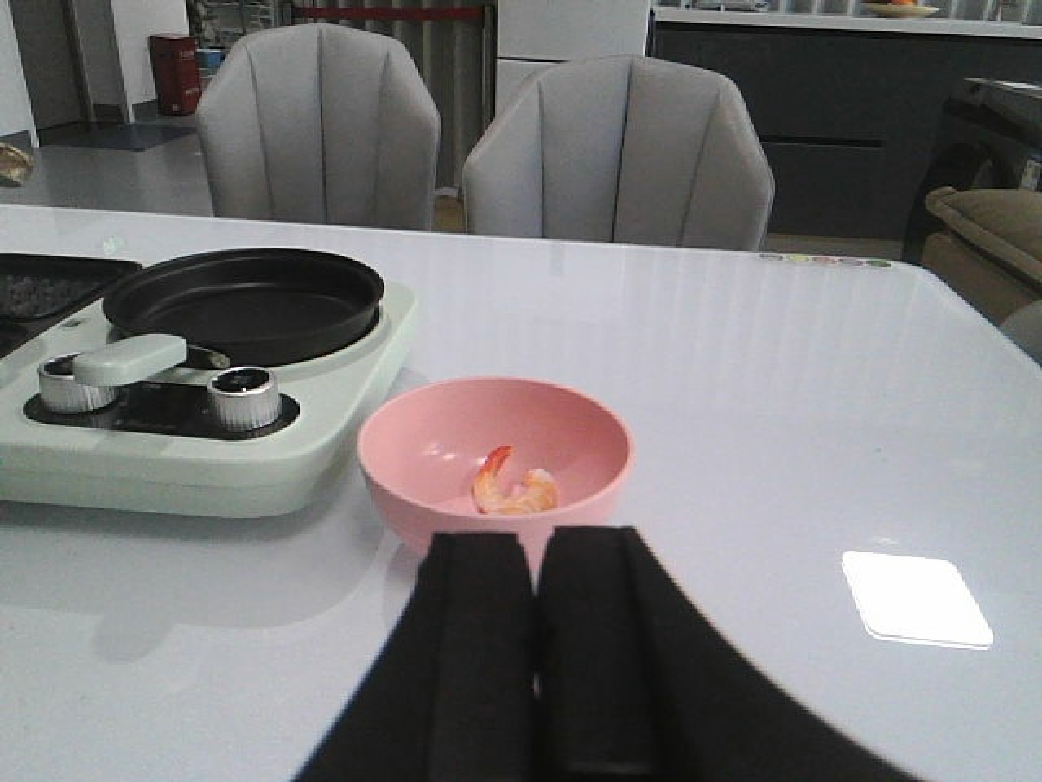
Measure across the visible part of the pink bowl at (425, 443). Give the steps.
Actual size ~ 12.0 cm
Edge pixels: (359, 450), (620, 487)
Apparent size = sqrt((620 - 359)**2 + (487 - 450)**2) = 264 px
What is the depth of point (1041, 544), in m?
0.420
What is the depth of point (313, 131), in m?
1.737
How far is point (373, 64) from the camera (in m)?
1.697
